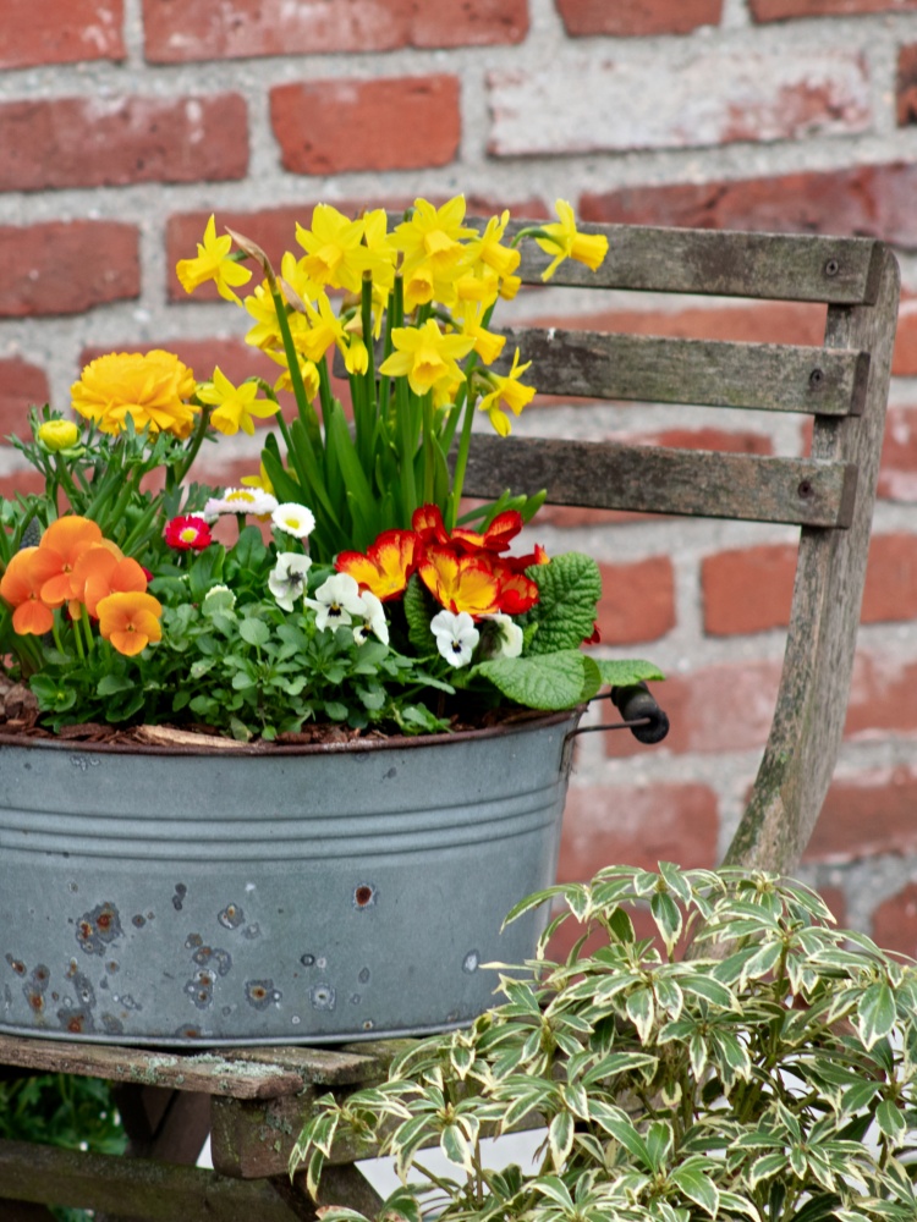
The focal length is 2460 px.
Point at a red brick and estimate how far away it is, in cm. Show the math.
Location: (366, 124)
Opposite edges: (273, 126), (459, 119)
Span in pixels = √((459 − 273)² + (126 − 119)²) = 186 px
Physical span ≈ 12.0 cm
Distance = focal length × physical span / span in pixels = 2460 × 12.0 / 186 = 158.7 cm
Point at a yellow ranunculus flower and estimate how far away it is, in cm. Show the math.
Location: (137, 392)
Opposite edges: (71, 386), (191, 396)
Span in pixels = √((191 − 71)² + (396 − 386)²) = 120 px
Physical span ≈ 6.1 cm
Distance = focal length × physical span / span in pixels = 2460 × 6.1 / 120 = 125.0 cm
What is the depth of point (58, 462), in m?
1.19
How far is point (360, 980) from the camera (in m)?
1.14
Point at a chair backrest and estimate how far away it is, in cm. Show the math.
Location: (730, 475)
Opposite edges: (681, 231), (799, 857)
Span in pixels = √((799 − 681)² + (857 − 231)²) = 637 px
Physical span ≈ 35.2 cm
Distance = focal length × physical span / span in pixels = 2460 × 35.2 / 637 = 135.9 cm
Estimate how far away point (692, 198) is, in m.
1.63
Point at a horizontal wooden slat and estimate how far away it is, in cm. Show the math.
Location: (663, 479)
Opposite edges: (468, 464), (854, 497)
Span in pixels = √((854 − 468)² + (497 − 464)²) = 387 px
Physical span ≈ 21.6 cm
Distance = focal length × physical span / span in pixels = 2460 × 21.6 / 387 = 137.3 cm
